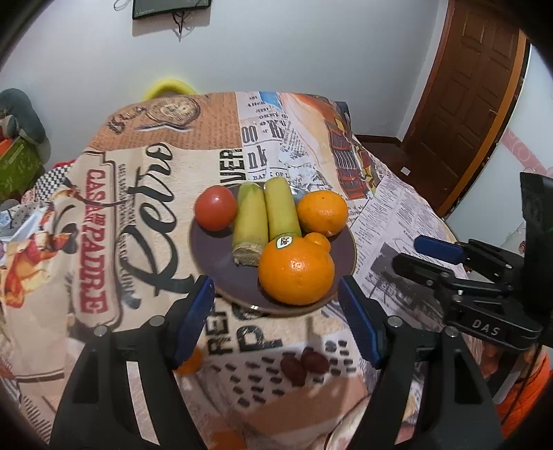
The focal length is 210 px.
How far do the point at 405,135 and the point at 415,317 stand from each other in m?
2.162

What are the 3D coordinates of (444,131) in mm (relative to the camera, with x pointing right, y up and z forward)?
(1477, 808, 1311)

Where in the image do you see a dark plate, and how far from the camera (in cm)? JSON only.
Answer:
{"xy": [221, 270], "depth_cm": 19.9}

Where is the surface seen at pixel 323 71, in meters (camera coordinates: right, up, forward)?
(0.303, 0.988, 1.114)

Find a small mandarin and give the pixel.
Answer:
[319,240]

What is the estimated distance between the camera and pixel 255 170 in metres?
0.341

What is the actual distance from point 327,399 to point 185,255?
206 mm

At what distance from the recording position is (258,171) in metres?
0.338

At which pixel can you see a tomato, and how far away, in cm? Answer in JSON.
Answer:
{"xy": [215, 207], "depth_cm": 21.2}

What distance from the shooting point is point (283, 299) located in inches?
6.37

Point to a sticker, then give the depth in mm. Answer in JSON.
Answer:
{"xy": [282, 242], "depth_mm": 171}

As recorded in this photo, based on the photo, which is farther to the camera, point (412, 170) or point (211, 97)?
point (412, 170)

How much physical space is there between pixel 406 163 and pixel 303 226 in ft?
6.374

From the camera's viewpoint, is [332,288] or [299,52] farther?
[299,52]

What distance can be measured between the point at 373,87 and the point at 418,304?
1.704 m

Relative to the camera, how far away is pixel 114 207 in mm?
243

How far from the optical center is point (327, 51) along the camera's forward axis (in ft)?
3.256

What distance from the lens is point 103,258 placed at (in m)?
0.192

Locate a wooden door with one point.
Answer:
(467, 86)

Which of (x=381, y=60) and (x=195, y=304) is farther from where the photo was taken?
(x=381, y=60)

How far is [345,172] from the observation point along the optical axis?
0.362 m

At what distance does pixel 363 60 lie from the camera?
3.594 ft
